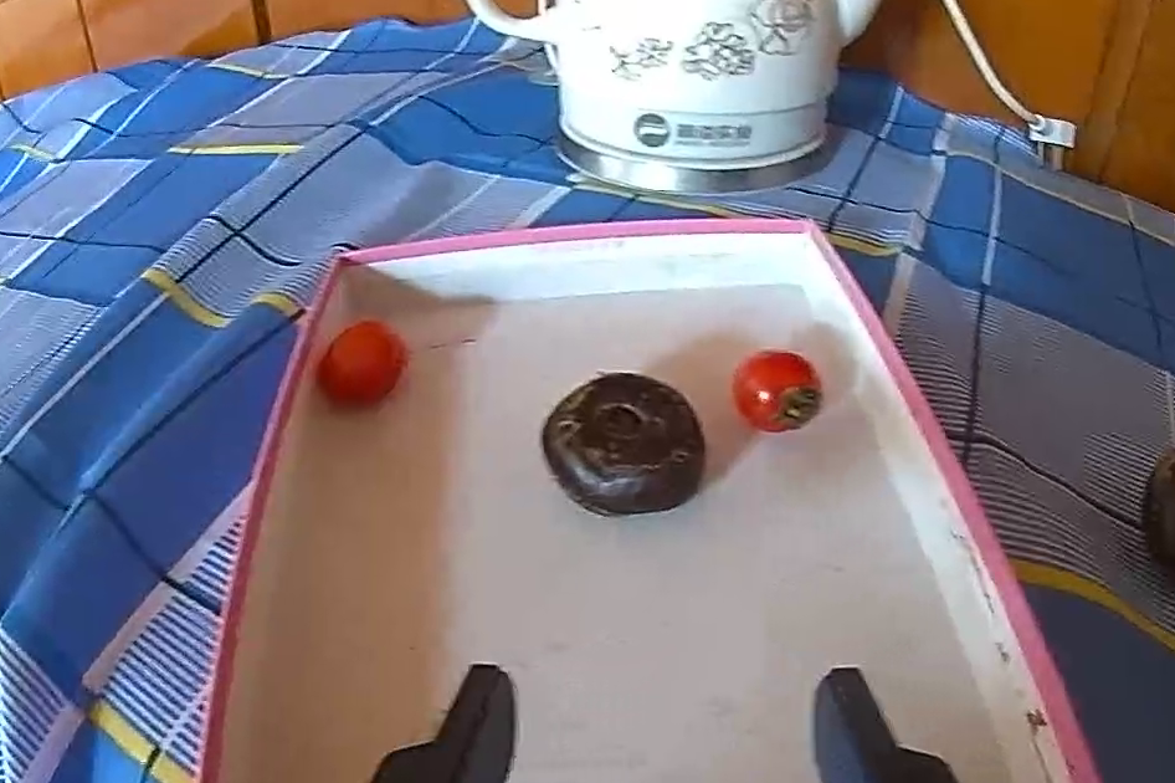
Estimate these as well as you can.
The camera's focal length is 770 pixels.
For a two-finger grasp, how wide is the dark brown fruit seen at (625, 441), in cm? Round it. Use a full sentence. In reality, the dark brown fruit seen at (625, 441) is 4 cm wide.
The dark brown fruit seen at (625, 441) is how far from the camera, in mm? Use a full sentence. The camera is separated from the dark brown fruit seen at (625, 441) by 207 mm.
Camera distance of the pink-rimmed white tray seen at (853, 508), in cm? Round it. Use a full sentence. Looking through the camera, the pink-rimmed white tray seen at (853, 508) is about 22 cm away.
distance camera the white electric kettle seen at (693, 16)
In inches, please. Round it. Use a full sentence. The estimated depth of the white electric kettle seen at (693, 16) from the camera is 12 in.
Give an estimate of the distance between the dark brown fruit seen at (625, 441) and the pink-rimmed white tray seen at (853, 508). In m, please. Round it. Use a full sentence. The dark brown fruit seen at (625, 441) and the pink-rimmed white tray seen at (853, 508) sit about 0.07 m from each other.
